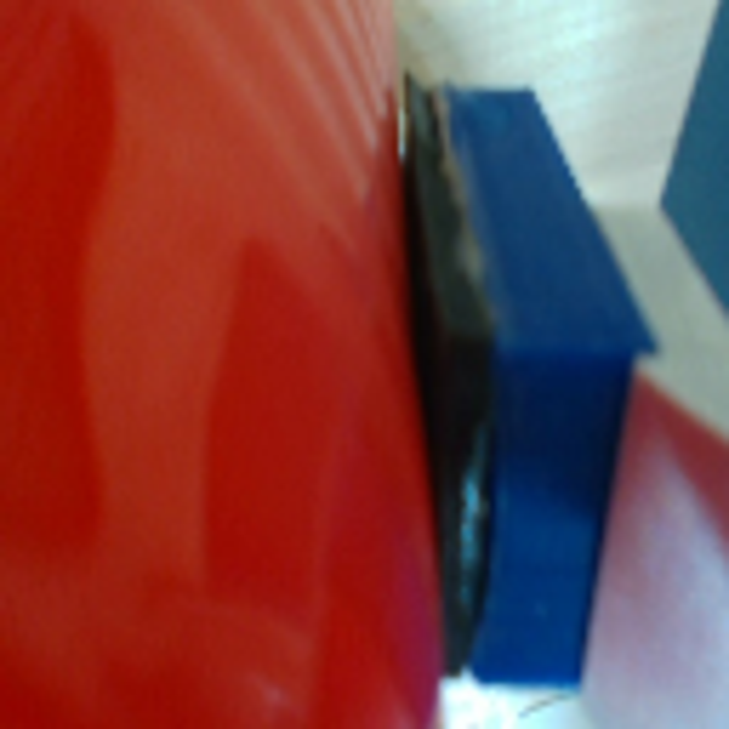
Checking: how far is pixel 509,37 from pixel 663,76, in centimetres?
7.0 cm
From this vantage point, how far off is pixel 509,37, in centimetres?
29.6 cm
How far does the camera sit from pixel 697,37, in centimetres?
30.0 cm
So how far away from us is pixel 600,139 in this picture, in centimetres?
32.1 cm
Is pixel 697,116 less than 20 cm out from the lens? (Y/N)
N
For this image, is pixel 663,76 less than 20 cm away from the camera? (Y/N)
N
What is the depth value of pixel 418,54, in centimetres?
29.8 cm
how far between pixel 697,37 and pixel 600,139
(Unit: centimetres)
4.8 cm
